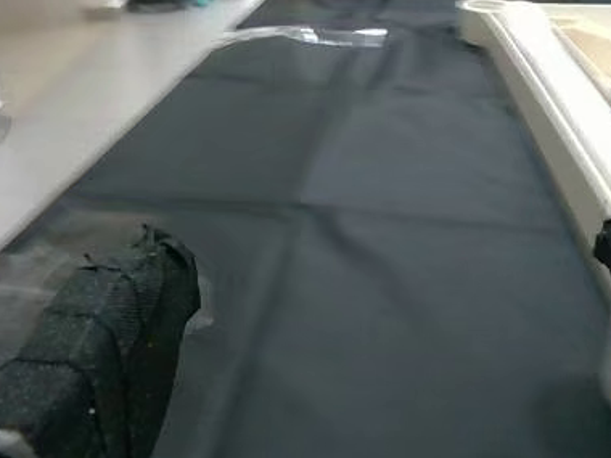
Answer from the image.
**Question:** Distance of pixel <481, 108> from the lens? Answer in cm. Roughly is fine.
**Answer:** 50

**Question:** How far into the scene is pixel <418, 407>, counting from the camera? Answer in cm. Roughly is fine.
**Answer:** 26

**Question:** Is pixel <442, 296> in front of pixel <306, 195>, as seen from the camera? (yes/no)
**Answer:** yes

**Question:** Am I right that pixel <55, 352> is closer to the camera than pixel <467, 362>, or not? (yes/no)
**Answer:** yes

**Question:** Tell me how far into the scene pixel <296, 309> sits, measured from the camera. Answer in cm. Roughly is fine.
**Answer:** 31

